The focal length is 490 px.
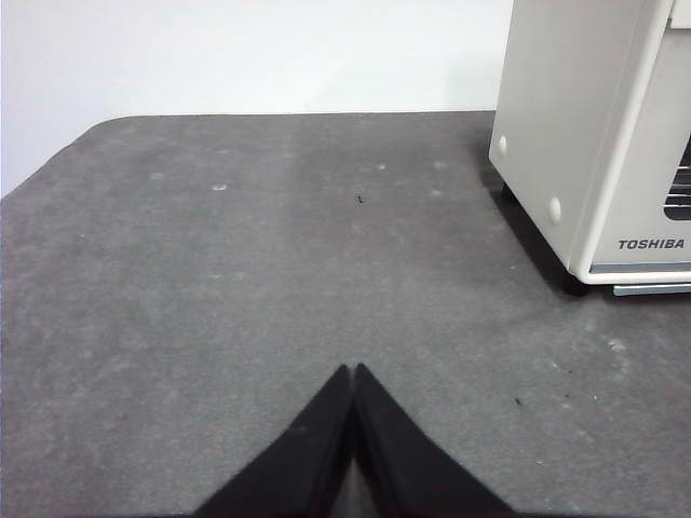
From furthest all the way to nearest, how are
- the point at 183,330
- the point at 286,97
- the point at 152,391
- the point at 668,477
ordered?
the point at 286,97
the point at 183,330
the point at 152,391
the point at 668,477

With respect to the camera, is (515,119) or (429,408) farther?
(515,119)

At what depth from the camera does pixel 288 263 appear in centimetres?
38.1

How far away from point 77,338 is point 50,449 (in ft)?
0.278

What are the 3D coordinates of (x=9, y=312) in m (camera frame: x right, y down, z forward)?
(-0.234, 0.036, 0.334)

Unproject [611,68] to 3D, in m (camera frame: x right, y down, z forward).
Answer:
(0.137, -0.102, 0.262)

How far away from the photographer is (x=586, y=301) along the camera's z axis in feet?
1.111

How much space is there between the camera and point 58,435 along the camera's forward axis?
25.0 centimetres

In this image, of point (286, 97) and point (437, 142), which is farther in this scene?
point (286, 97)

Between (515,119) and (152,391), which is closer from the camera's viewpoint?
(152,391)

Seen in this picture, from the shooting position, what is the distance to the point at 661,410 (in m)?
0.262

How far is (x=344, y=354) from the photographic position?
297 mm

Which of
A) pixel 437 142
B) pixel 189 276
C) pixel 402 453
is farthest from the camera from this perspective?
pixel 437 142

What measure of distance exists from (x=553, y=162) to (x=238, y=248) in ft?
0.808

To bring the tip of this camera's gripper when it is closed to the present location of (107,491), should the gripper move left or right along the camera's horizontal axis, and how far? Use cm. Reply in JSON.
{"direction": "left", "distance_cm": 11.3}

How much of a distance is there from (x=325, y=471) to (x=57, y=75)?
2.512ft

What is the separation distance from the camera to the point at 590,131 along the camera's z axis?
28.7cm

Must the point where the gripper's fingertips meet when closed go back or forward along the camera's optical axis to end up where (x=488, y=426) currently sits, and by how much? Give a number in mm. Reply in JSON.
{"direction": "forward", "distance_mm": 130}

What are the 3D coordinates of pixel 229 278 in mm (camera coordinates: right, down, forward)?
(-92, 14, 365)

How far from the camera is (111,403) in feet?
0.878

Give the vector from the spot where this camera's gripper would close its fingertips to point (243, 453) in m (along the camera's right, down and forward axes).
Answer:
(-0.055, 0.065, 0.117)

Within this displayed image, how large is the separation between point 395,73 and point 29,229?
0.490 metres

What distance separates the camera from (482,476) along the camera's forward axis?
0.230 metres

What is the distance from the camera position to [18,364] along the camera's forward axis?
0.292 metres

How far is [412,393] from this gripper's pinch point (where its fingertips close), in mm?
158

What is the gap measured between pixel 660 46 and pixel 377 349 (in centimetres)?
21.5

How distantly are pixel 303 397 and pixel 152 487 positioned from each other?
0.083 metres
